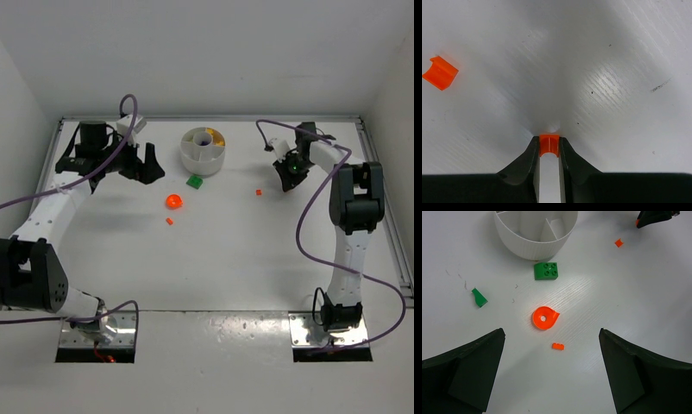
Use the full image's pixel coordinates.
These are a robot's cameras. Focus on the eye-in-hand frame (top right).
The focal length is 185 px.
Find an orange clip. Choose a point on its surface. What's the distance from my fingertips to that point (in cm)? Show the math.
Where the fingertips would meet: pixel (549, 141), depth ~ 14.9 cm
Orange clip: pixel (440, 72), depth ~ 12.5 cm
Ahead = object depth - fingertip depth = 12.5 - 14.9 = -2.4 cm
Right of the fingertips ~ -7.4 cm
Down from the fingertips ~ -5.0 cm
Distance = sqrt(ahead**2 + right**2 + down**2) = sqrt((-2.4)**2 + (-7.4)**2 + (-5.0)**2) = 9.2 cm
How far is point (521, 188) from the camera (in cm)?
5.7
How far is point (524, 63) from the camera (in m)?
0.123
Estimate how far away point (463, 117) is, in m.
0.143
